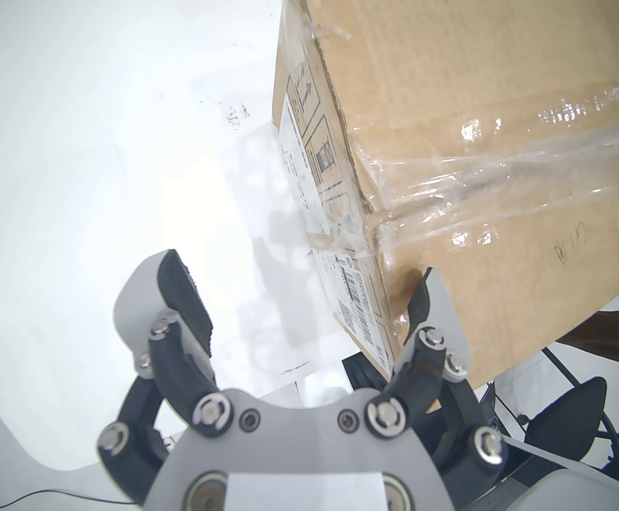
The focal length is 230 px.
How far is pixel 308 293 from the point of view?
0.28 meters

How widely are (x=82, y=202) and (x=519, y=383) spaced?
6.392 feet

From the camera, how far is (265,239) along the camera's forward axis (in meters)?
0.26

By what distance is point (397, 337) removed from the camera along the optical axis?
0.12m

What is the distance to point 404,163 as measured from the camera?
4.13 inches

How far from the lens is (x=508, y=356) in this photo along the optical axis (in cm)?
13.6

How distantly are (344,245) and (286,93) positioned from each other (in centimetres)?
11.2

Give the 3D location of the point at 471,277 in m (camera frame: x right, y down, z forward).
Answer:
(0.093, 0.010, 0.123)

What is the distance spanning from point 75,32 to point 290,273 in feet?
1.11

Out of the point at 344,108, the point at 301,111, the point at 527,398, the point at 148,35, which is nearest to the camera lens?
the point at 344,108

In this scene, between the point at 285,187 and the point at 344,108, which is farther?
the point at 285,187

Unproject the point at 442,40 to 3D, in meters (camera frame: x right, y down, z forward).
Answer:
(0.068, -0.104, 0.101)

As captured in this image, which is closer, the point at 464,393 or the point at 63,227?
the point at 464,393

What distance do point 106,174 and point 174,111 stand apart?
95 mm

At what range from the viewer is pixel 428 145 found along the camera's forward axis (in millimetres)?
107

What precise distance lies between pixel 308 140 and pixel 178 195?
164mm

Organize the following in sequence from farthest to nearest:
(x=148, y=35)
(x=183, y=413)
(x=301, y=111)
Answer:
1. (x=148, y=35)
2. (x=301, y=111)
3. (x=183, y=413)

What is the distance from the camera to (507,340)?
13.4cm

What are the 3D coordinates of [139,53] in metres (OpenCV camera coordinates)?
(-0.164, -0.207, 0.215)

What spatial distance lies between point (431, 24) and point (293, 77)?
74 millimetres

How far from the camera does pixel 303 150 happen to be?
0.16m

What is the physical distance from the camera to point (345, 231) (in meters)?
0.14

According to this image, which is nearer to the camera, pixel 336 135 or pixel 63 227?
pixel 336 135
